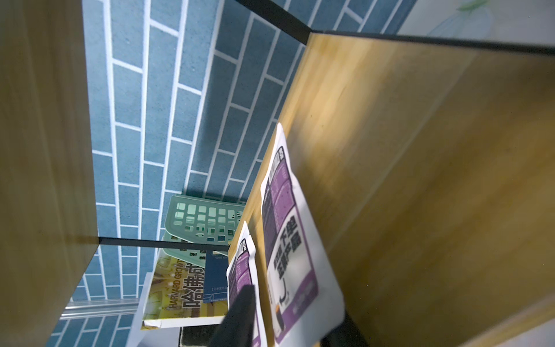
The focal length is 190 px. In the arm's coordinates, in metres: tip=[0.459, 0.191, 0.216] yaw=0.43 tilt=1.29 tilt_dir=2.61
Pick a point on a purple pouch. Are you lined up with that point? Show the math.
Purple pouch: at (288, 249)
Going straight down, the gripper lands at: (281, 290)
Offset right in the picture ≈ 0.006 m
Offset up in the picture ≈ 0.017 m
Picture right, in the arm's axes = (cos(yaw), sin(yaw)) = (cos(0.43), sin(0.43)) = (0.909, 0.417)
Picture up, in the arm's axes = (-sin(yaw), cos(yaw)) = (-0.417, 0.909)
Move = offset right × picture right + offset up × picture up = 0.006 × (0.909, 0.417) + 0.017 × (-0.417, 0.909) = (-0.002, 0.018) m
New position = tip + move = (0.459, 0.191) + (-0.002, 0.018) = (0.457, 0.209) m
Length of the move = √((-0.002)² + 0.018²) = 0.018 m
Lined up (within 0.02 m)? 0.018 < 0.02, so yes
